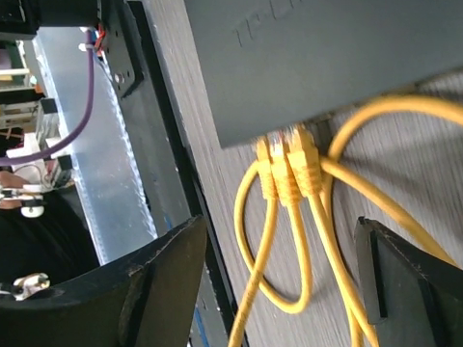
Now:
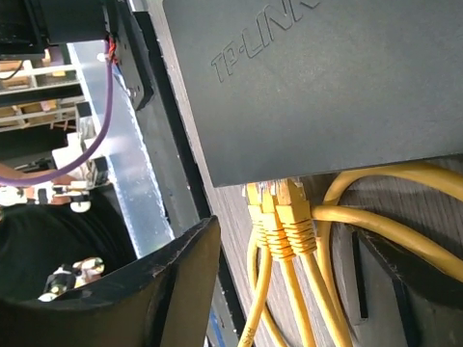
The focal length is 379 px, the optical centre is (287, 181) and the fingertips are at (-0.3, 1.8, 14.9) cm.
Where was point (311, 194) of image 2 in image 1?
[319, 143]
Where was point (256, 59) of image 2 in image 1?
[282, 19]
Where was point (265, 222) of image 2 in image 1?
[275, 171]
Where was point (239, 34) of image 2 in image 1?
[267, 0]
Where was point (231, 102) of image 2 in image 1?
[251, 62]
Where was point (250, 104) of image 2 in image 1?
[271, 58]
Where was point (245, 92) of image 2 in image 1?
[267, 49]
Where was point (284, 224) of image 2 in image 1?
[294, 169]
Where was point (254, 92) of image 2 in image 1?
[276, 47]
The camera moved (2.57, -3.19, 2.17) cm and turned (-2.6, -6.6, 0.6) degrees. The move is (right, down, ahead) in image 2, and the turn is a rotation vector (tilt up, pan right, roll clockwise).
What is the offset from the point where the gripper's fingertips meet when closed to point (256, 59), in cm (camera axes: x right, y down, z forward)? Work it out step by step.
Match in image 1: (282, 19)
Lens distortion: small
With the camera's turn undone = (282, 19) rotated by (2.6, 6.6, -0.6) degrees = (324, -3)
Parallax in x = 324 − 256 = 68 px
Pixels from centre = 324 − 287 = 37 px
Depth = (focal length × move right − pixels from centre × move ahead) / parallax = (379 × 2.57 − 37 × 2.17) / 68 = (974.03 − 80.29) / 68 = 893.74 / 68 = 13.1 cm
Right of the camera = (x − centre x) × depth / focal length = (256 − 287) × 13.1 / 379 = -1.1 cm
Down from the camera = (y − centre y) × depth / focal length = (59 − 181) × 13.1 / 379 = -4.2 cm
Offset = (right, down, depth) − fingertips = (-1.1, -4.2, 13.1) − (-0.3, 1.8, 14.9) = (-0.8, -6.0, -1.8) cm
Between the fingers? no
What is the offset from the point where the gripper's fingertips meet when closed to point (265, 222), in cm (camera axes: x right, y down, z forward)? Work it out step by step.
Match in image 1: (275, 171)
Lens distortion: small
With the camera's turn undone = (275, 171) rotated by (2.6, 6.6, -0.6) degrees = (319, 154)
Parallax in y = 154 − 222 = -68 px
Pixels from centre = 154 − 181 = -27 px
Depth = (focal length × move down − pixels from centre × move ahead) / parallax = (379 × (-3.19) − (-27) × 2.17) / (-68) = (-1209.01 − (-58.59)) / (-68) = -1150.42 / (-68) = 16.9 cm
Right of the camera = (x − centre x) × depth / focal length = (265 − 287) × 16.9 / 379 = -1.0 cm
Down from the camera = (y − centre y) × depth / focal length = (222 − 181) × 16.9 / 379 = 1.8 cm
Offset = (right, down, depth) − fingertips = (-1.0, 1.8, 16.9) − (-0.3, 1.8, 14.9) = (-0.7, 0.0, 2.0) cm
Between the fingers? maybe
